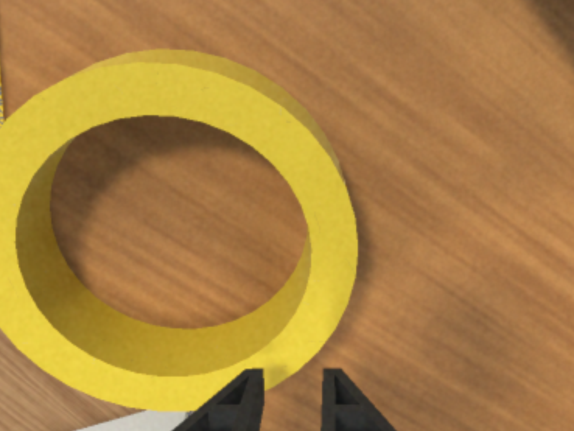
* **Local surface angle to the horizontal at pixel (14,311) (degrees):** 0
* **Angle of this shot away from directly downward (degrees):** 23
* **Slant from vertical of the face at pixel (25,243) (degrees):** 0
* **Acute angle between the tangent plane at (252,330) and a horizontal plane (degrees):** 90
